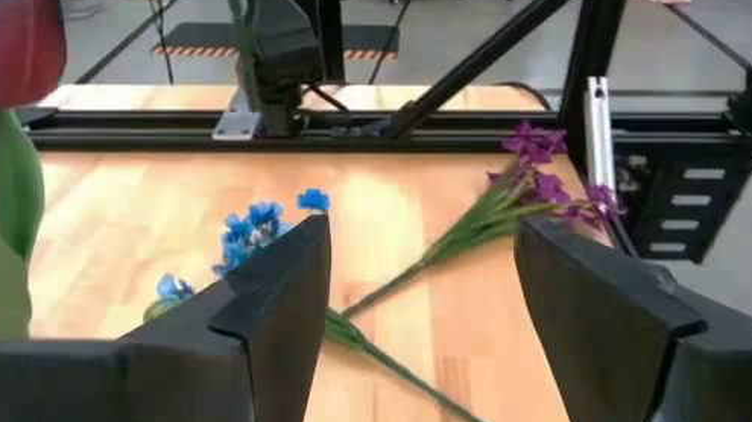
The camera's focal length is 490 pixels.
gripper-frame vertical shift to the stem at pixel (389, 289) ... Down: 21 centimetres
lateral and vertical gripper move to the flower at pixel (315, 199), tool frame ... Left: 7 centimetres, down: 15 centimetres
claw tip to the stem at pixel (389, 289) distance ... 35 centimetres
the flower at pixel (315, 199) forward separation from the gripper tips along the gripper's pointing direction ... 36 centimetres
